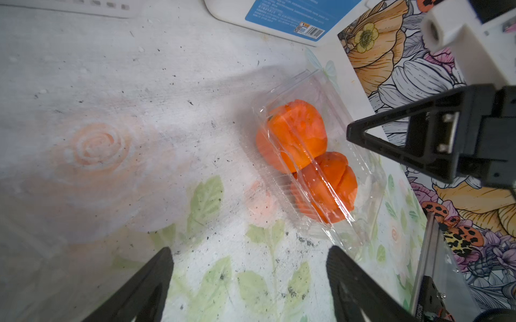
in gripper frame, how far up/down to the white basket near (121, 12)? Up by 4.9 inches
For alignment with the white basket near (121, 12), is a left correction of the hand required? Yes
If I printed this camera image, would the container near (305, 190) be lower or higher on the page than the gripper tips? Higher
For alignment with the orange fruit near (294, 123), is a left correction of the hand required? No
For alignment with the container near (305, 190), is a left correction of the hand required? No
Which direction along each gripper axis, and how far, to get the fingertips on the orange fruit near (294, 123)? Right by 1.7 inches, then up by 1.2 inches, then forward by 4.8 inches
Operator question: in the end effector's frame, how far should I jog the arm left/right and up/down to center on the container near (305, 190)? Right by 2.2 inches, then down by 1.1 inches
